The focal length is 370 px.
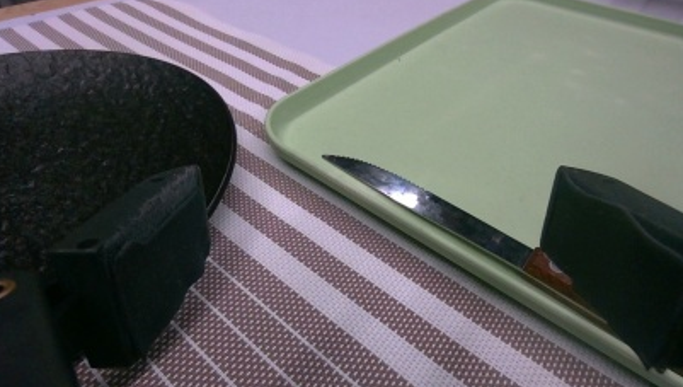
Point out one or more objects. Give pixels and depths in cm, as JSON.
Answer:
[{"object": "plate", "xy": [80, 135], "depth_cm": 18.8}]

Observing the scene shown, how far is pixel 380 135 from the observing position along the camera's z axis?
0.21 meters

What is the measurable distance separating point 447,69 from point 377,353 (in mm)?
220

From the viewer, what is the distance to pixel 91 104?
0.666 ft

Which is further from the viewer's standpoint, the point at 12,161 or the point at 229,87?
the point at 229,87

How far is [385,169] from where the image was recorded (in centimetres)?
19.1

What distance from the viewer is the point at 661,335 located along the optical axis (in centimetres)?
6.2

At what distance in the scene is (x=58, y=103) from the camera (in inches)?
7.93

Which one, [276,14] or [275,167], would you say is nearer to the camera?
[275,167]

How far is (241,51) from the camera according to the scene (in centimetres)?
28.7

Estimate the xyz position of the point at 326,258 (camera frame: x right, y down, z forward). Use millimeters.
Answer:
(-6, 27, 155)

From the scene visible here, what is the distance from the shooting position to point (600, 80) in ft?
0.90

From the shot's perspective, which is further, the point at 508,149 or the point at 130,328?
the point at 508,149

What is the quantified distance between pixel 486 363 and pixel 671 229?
3.26 inches

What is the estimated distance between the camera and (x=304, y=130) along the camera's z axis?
21.2cm

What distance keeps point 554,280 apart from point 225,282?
127 millimetres

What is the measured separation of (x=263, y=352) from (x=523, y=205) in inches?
5.32

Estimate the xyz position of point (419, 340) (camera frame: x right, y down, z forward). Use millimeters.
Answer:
(28, 52, 131)
